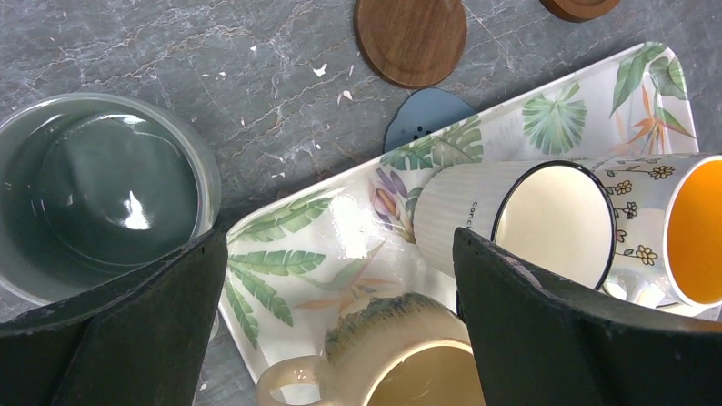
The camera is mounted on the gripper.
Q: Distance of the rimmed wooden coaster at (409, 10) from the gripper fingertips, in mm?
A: 204 mm
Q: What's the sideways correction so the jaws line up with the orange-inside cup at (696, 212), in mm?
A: right: 232 mm
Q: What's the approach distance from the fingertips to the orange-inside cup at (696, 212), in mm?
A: 66 mm
